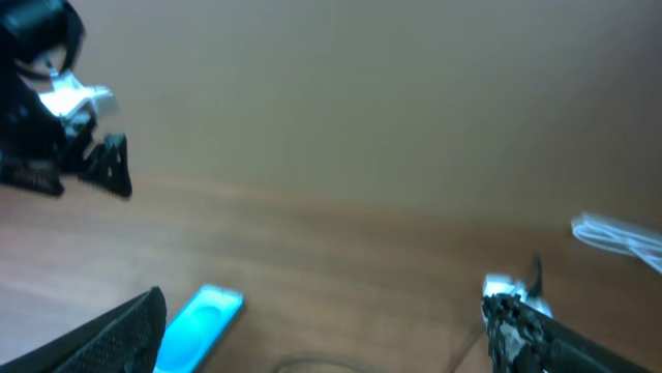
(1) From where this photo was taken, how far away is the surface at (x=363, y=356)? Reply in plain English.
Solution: Somewhere near 386 millimetres.
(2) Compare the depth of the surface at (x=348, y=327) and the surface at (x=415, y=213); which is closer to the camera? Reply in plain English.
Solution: Closer: the surface at (x=348, y=327)
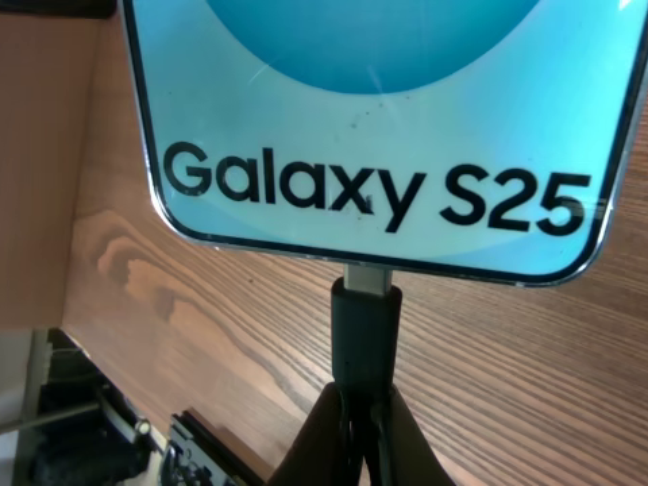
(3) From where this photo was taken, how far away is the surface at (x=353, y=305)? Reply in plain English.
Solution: Somewhere near 79 millimetres.
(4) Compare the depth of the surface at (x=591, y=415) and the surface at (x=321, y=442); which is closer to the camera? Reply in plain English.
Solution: Closer: the surface at (x=321, y=442)
